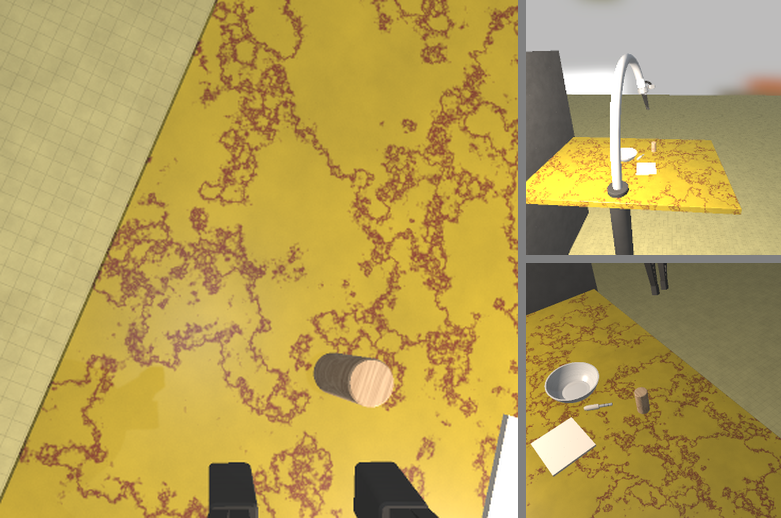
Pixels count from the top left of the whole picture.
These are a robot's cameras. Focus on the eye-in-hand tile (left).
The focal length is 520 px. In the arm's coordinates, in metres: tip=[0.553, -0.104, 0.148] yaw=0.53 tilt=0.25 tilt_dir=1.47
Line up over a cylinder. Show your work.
Cylinder: at (354, 378)
Where the gripper would land: (186, 377)
Offset right in the picture ≈ 0.087 m
Offset up in the picture ≈ 0.004 m
Picture right, in the arm's axes = (cos(yaw), sin(yaw)) = (cos(0.53), sin(0.53)) = (0.863, 0.506)
Picture up, in the arm's axes = (-sin(yaw), cos(yaw)) = (-0.506, 0.863)
Move = offset right * picture right + offset up * picture up = 0.087 * (0.863, 0.506) + 0.004 * (-0.506, 0.863) = (0.073, 0.047) m
Target = tip + move = (0.553, -0.104) + (0.073, 0.047) = (0.626, -0.057) m
Length of the move = sqrt(0.073^2 + 0.047^2) = 0.087 m
Lined up before moving (within 0.02 m)? 0.087 >= 0.02, so no
